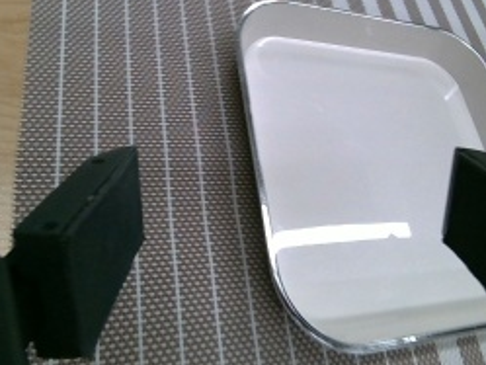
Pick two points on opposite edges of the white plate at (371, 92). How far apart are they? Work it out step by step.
Actual size ≈ 16.0 cm
Opposite edges: (369, 17), (419, 337)
Apparent size = √((419 − 369)² + (337 − 17)²) = 324 px
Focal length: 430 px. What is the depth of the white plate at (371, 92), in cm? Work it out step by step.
Depth = focal length × actual size ÷ apparent size = 430 × 16.0 ÷ 324 = 21.2 cm
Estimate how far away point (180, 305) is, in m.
0.141
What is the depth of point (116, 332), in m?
0.131
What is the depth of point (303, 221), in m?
0.172
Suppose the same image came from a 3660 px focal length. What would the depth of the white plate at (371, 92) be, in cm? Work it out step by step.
Depth = focal length × actual size ÷ apparent size = 3660 × 16.0 ÷ 324 = 180.7 cm
